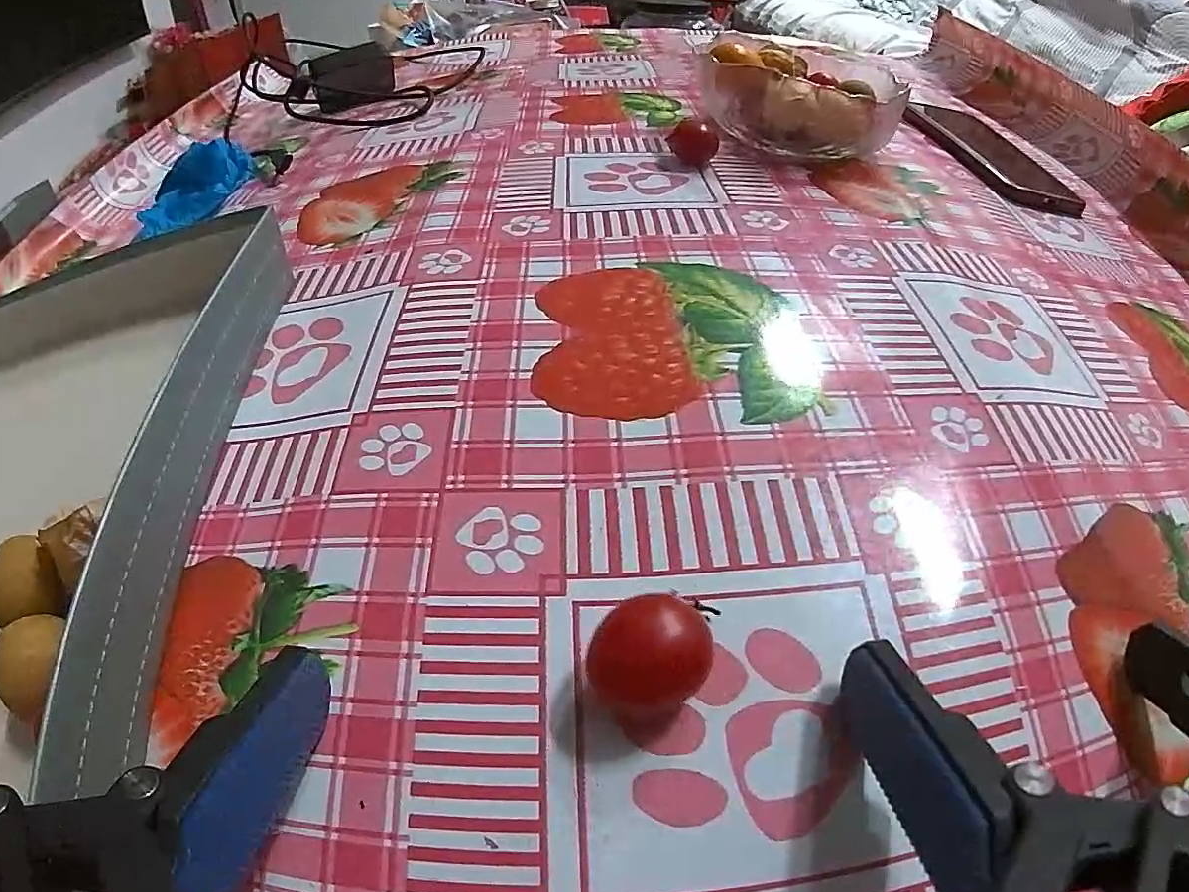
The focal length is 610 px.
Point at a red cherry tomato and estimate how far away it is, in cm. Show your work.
Pixel: (649, 658)
Edges: (586, 656), (711, 656)
Apparent span = 711 - 586 = 125 px
Physical span ≈ 2.2 cm
Depth = focal length * physical span / apparent span = 610 * 2.2 / 125 = 10.7 cm
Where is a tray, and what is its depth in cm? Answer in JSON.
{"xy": [98, 380], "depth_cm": 18.5}
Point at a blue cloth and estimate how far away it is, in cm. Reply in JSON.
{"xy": [208, 170], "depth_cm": 28.4}
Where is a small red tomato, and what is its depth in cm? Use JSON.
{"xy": [693, 143], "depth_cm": 26.0}
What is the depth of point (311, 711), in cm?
10.2
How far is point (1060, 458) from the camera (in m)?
0.142
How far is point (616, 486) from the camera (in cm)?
14.4
